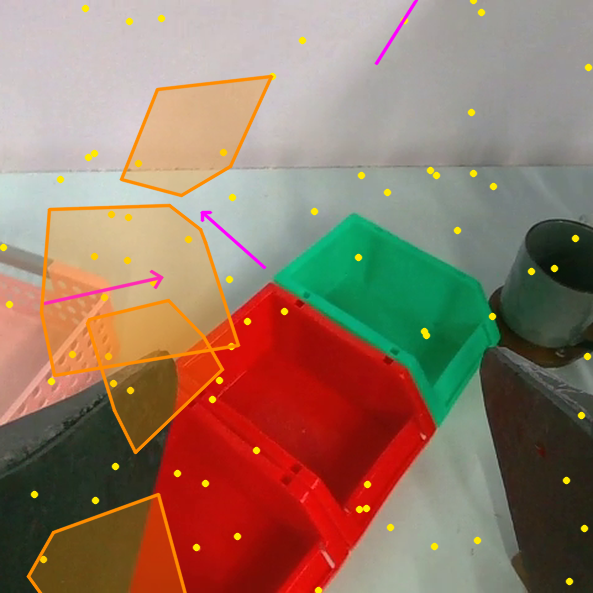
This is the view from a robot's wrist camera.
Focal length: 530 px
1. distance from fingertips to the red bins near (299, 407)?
roughly 13.0 inches
